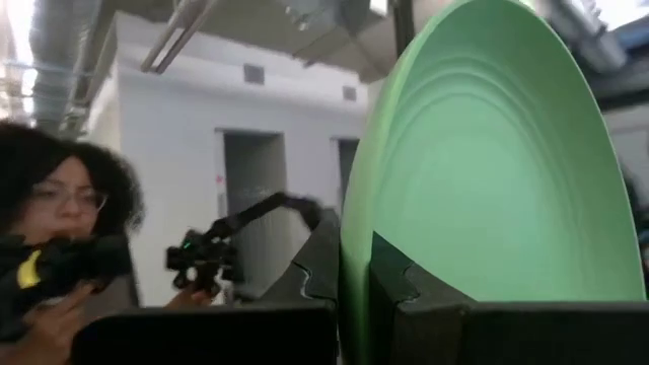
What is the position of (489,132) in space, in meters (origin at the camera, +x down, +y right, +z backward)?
(-0.024, 0.087, -0.171)

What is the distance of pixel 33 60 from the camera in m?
2.849

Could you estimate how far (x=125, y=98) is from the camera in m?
2.941

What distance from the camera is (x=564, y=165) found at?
19.5cm

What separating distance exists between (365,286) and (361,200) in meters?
0.021

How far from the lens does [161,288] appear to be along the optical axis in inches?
118.68

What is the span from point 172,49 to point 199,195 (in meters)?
1.381

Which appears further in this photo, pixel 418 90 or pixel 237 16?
pixel 237 16

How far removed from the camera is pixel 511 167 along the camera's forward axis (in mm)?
179

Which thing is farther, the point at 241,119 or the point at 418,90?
the point at 241,119

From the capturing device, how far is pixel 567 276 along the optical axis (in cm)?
18.7

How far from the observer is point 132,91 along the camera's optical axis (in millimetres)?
2981

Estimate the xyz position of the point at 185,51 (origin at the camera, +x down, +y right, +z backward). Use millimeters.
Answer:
(-1291, -1396, -3312)

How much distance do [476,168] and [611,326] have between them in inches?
5.50

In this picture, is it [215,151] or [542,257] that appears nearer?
[542,257]

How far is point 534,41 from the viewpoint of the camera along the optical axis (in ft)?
0.544

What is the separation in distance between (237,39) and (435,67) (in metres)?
3.881
